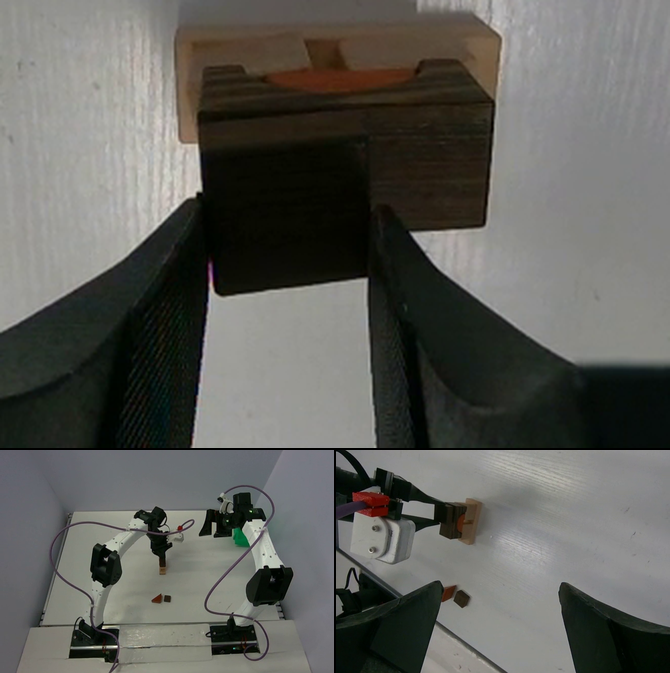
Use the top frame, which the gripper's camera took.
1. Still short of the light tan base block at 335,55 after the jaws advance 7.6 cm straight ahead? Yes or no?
no
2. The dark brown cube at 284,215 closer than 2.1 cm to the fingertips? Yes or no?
yes
